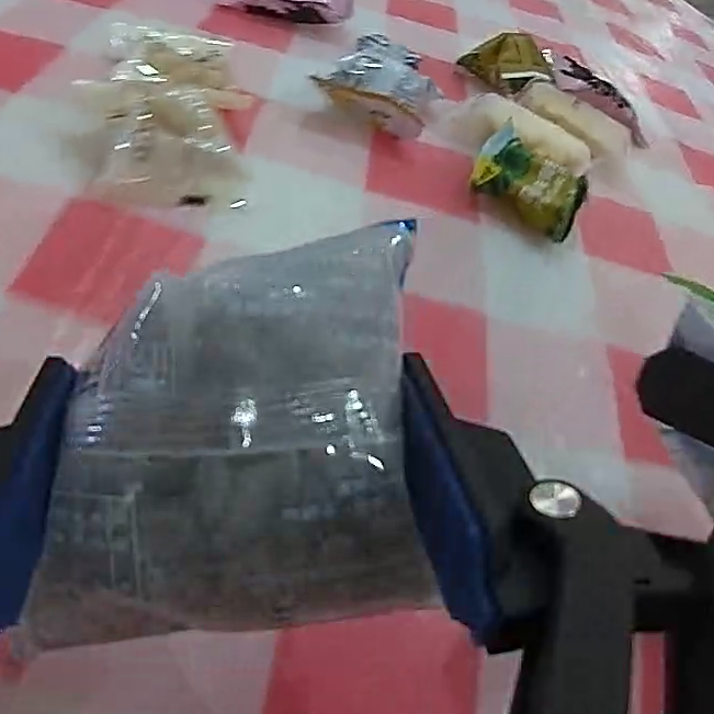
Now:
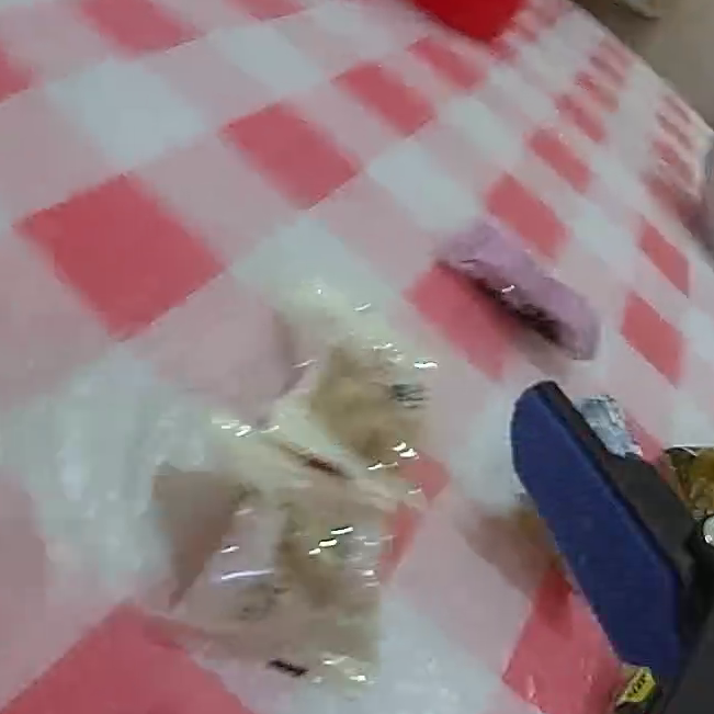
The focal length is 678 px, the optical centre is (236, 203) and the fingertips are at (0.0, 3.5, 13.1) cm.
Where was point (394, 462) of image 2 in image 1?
[212, 85]
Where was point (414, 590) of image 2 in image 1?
[267, 153]
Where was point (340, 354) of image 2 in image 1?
[153, 43]
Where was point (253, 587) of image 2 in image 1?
[133, 136]
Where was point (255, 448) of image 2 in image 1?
[110, 90]
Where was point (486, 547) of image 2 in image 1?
[315, 127]
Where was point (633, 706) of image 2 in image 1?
[490, 184]
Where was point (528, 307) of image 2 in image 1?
[288, 6]
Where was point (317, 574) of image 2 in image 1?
[169, 116]
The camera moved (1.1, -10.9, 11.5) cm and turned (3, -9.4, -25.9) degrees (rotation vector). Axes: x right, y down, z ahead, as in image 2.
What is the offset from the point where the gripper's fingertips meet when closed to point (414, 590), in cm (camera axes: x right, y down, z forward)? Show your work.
Same point in image 1: (267, 153)
Lens distortion: too large to triangulate
Estimated depth ≈ 18.1 cm
Right of the camera ≈ 5.5 cm
Down from the camera ≈ 12.1 cm
Offset = (right, down, depth) - fingertips = (5.5, 12.1, 18.1) - (0.0, 3.5, 13.1) = (5.5, 8.6, 5.0) cm
Would closing now pinch that exact spot? no
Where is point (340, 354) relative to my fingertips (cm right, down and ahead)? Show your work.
Same point in image 1: (153, 43)
Lens distortion: small
With the camera's turn undone = (153, 43) rotated by (-3, 9.4, 25.9) degrees = (331, 83)
Parallax in y = 83 - 354 = -271 px
Pixels from centre = 83 - 203 = -120 px
Depth = (focal length * move down - pixels from centre * move ahead) / parallax = (678 * (-10.9) - (-120) * 11.5) / (-271) = (-7390.2 - (-1380)) / (-271) = -6010.2 / (-271) = 22.2 cm
Right of the camera ≈ 3.5 cm
Down from the camera ≈ 5.1 cm
Offset = (right, down, depth) - fingertips = (3.5, 5.1, 22.2) - (0.0, 3.5, 13.1) = (3.5, 1.6, 9.1) cm
Would closing now pinch that exact spot? no
